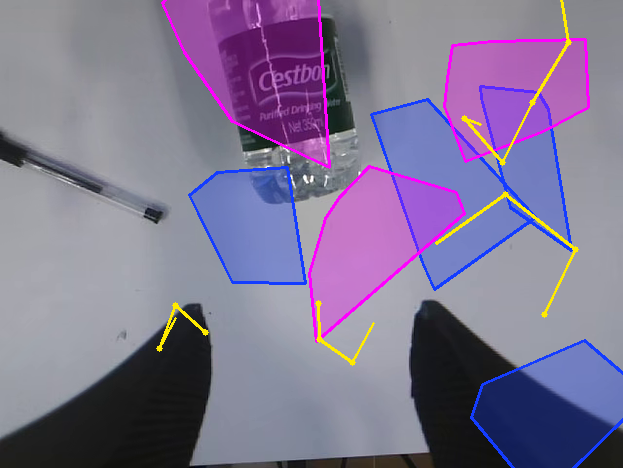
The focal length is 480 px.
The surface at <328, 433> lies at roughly 32.6 cm from the camera.
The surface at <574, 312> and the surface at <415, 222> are 12.1 cm apart.
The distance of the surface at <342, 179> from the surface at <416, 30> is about 10.4 cm.
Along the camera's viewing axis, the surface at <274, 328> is 30.9 cm out.
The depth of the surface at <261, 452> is 32.8 cm.
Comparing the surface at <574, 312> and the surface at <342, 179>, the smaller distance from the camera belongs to the surface at <342, 179>.
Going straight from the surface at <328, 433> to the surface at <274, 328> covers 8.4 cm.
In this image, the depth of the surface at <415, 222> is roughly 29.6 cm.
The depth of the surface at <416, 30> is 27.3 cm.
